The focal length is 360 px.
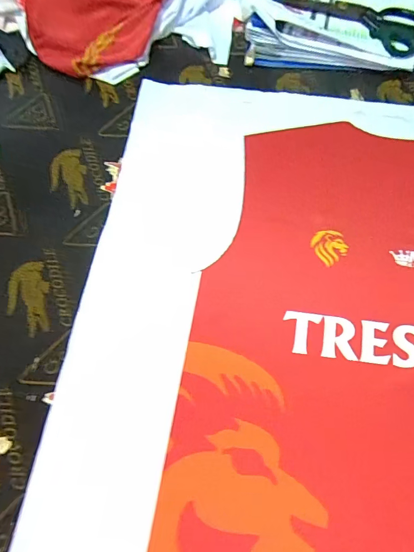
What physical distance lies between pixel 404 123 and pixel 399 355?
0.382 meters

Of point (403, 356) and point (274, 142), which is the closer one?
point (403, 356)

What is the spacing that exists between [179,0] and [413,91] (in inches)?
16.67

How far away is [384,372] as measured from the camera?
16.57 inches

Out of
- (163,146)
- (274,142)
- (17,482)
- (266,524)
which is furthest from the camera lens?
(163,146)

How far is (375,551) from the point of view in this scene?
35.4cm

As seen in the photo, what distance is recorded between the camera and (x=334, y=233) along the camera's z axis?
0.501m

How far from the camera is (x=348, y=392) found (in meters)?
0.423

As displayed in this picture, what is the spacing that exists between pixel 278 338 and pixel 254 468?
159 mm

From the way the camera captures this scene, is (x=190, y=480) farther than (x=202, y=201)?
No

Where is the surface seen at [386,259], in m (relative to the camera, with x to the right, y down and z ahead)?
(0.256, -0.022, 0.478)

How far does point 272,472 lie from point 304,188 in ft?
1.311

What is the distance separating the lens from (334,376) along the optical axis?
431 millimetres

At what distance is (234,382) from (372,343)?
0.608ft

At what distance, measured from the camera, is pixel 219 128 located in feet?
2.072

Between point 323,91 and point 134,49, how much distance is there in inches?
13.00

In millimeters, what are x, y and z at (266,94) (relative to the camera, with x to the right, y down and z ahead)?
(106, -302, 608)

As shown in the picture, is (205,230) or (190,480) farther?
(205,230)

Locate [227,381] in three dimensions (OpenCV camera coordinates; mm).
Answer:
(29, 136, 449)

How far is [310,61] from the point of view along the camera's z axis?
24.29 inches

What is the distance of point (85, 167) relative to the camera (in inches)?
23.60

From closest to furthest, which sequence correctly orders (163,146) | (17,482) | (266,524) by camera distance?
(266,524), (17,482), (163,146)

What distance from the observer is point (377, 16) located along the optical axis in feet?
1.945
